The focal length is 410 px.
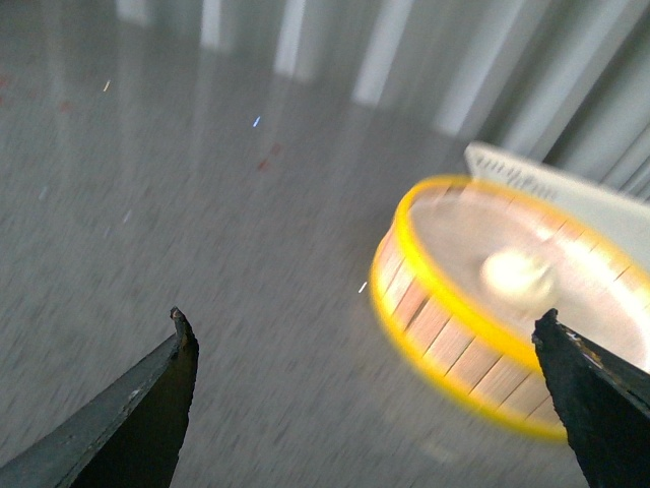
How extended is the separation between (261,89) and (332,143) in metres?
0.18

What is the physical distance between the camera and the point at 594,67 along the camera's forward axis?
59.1 cm

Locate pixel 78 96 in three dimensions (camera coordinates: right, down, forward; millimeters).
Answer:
(-270, -169, 442)

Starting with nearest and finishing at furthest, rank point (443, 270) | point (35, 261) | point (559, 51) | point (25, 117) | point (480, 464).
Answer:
point (480, 464), point (35, 261), point (443, 270), point (25, 117), point (559, 51)

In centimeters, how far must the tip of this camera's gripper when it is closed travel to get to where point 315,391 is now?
15.3

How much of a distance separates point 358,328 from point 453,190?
170 millimetres

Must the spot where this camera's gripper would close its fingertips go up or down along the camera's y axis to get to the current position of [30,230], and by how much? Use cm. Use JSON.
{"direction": "up", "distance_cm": 3.5}

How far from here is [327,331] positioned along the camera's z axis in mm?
280

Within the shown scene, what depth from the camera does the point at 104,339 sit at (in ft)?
0.75

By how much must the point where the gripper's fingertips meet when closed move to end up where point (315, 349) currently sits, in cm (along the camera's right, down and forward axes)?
(-1.5, 4.3, 16.3)

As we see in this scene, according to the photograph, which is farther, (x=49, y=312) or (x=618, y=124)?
(x=618, y=124)

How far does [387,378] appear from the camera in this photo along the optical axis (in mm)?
263

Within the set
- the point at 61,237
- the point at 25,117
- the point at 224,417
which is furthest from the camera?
the point at 25,117

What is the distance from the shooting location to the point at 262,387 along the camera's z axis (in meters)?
0.23

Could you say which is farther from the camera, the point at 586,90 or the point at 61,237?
the point at 586,90

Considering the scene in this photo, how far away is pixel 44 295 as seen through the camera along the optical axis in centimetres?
24.0

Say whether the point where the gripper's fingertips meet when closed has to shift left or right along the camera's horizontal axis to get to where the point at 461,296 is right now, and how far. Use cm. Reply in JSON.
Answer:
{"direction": "right", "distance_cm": 7.4}

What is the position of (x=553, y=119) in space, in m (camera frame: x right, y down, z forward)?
(0.366, -0.209, 0.643)

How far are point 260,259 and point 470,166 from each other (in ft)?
1.47

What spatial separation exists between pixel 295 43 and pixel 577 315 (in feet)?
1.94

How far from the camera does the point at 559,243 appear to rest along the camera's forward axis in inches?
15.28

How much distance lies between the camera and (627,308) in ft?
1.11

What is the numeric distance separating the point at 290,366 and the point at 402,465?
83mm

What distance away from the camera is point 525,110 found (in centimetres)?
67.3

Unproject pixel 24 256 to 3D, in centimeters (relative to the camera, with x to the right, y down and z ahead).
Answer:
(-19.2, 0.4, 25.7)

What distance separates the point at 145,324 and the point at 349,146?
0.39 meters

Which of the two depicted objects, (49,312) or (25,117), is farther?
(25,117)
